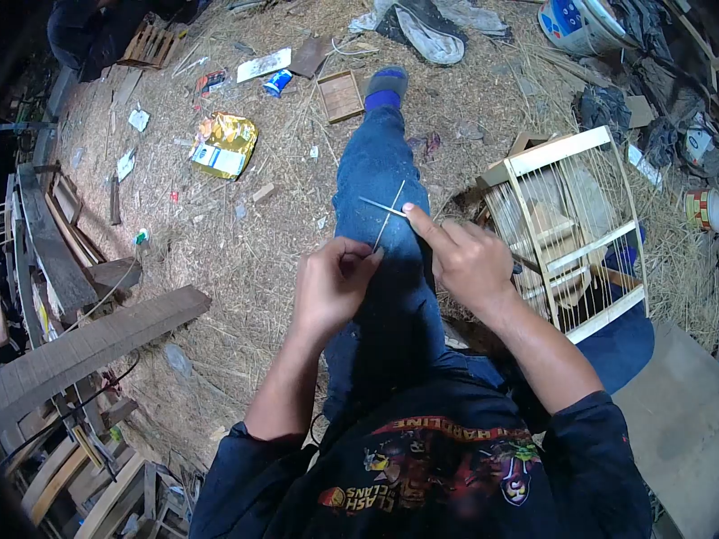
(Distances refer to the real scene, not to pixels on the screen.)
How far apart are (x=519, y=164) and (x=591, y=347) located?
0.34m

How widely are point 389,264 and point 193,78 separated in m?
1.21

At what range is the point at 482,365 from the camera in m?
0.48

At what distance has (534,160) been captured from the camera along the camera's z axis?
0.988ft

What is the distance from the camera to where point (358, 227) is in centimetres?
34.7

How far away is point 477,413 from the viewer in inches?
13.12

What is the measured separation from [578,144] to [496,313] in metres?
0.28

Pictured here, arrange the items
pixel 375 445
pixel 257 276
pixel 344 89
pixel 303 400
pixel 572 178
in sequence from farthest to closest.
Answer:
1. pixel 257 276
2. pixel 344 89
3. pixel 572 178
4. pixel 303 400
5. pixel 375 445

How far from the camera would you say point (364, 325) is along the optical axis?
0.38 metres

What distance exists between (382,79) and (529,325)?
2.416 feet

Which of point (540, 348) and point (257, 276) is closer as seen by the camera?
point (540, 348)

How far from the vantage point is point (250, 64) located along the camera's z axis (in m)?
0.75

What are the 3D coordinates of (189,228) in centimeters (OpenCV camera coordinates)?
(-65.2, -15.9, 91.1)

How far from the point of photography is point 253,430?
0.32 metres

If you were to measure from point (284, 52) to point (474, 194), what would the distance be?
79.9 cm

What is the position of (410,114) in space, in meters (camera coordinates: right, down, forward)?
(0.145, -0.467, 0.728)

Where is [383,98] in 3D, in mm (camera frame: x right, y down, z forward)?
(56, -447, 622)

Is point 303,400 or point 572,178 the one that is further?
point 572,178

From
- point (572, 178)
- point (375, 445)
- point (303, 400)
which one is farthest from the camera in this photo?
point (572, 178)

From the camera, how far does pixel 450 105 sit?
2.291 ft

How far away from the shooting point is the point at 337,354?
44.8 cm

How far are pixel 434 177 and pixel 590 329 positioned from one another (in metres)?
0.59
